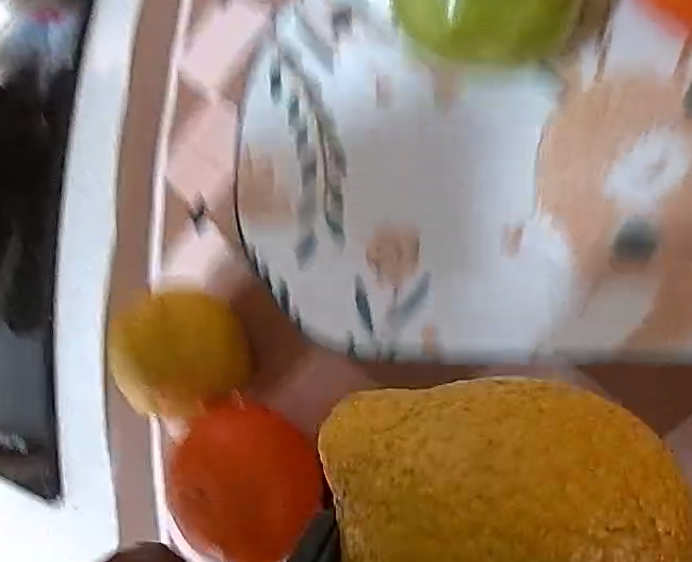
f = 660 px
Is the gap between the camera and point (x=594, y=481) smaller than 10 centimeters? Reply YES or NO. YES
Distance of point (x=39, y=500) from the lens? ~44.0 centimeters
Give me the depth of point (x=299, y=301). ~22.1 centimeters
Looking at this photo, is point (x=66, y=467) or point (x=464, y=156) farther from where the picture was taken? Point (x=66, y=467)
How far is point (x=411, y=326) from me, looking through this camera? ~19.7 centimeters
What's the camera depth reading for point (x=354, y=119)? ~23.7 centimeters
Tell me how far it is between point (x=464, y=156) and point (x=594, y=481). ~14.4 centimeters
